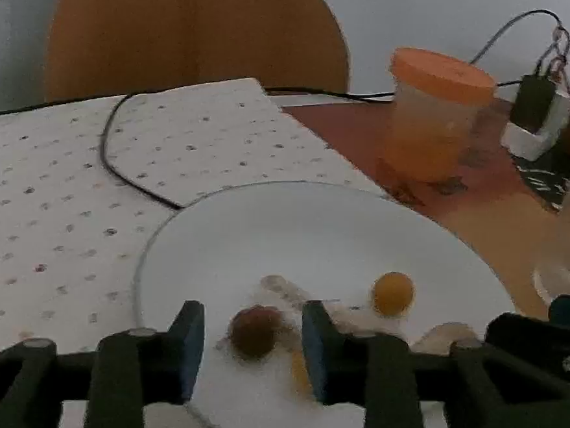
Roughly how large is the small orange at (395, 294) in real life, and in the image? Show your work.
Actual span ≈ 2.5 cm
Opposite edges: (371, 294), (414, 294)
Apparent span = 414 - 371 = 43 px
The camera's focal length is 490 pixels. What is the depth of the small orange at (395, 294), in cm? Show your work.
Distance from the camera = focal length × actual span / apparent span = 490 × 2.5 / 43 = 28.5 cm
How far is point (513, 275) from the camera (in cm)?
33.6
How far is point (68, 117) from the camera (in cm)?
43.3
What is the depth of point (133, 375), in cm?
8.4
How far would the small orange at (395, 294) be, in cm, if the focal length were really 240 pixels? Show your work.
Distance from the camera = focal length × actual span / apparent span = 240 × 2.5 / 43 = 14.0 cm
